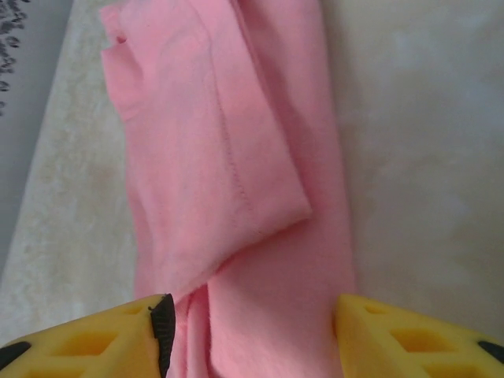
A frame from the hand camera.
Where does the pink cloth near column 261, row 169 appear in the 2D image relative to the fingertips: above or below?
Above.
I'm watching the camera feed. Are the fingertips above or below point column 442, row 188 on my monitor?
Below.
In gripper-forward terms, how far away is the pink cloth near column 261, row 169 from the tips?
3.1cm.
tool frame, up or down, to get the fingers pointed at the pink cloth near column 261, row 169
Up.
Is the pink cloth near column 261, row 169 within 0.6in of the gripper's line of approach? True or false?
False.
